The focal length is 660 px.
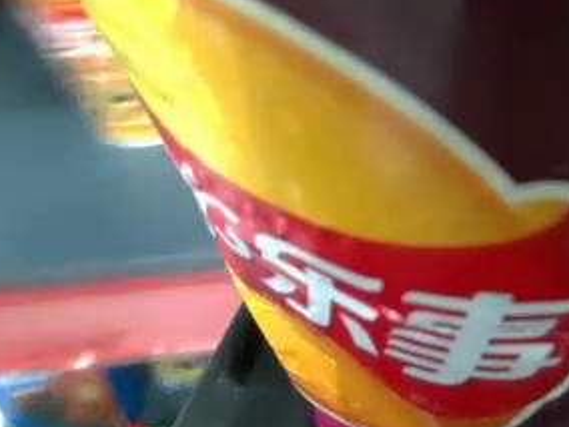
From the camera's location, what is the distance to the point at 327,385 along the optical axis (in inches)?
2.52

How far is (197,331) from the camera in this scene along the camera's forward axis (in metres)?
0.312

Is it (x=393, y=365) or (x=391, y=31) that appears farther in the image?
(x=393, y=365)

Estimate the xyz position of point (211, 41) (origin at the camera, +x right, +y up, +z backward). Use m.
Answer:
(-0.004, 0.010, -0.039)

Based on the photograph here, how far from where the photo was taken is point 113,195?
0.329 meters

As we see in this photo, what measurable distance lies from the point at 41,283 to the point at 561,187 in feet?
0.956

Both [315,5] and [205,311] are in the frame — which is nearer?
[315,5]

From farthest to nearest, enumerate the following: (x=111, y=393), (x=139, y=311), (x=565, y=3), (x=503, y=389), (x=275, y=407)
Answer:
(x=111, y=393)
(x=139, y=311)
(x=275, y=407)
(x=503, y=389)
(x=565, y=3)

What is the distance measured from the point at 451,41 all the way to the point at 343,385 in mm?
39

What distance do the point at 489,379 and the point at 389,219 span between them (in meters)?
0.020

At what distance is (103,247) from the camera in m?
0.305

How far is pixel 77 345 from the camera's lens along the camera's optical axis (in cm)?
31.5

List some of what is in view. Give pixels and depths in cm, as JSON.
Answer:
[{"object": "maroon chips can", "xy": [535, 155], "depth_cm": 3.7}]

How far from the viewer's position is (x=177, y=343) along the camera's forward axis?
0.316m

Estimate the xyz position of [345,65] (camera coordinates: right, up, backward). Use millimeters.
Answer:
(3, 8, -36)

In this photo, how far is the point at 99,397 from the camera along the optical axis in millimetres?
665

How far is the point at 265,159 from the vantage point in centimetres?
4.4

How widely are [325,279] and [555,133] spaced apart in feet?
0.071
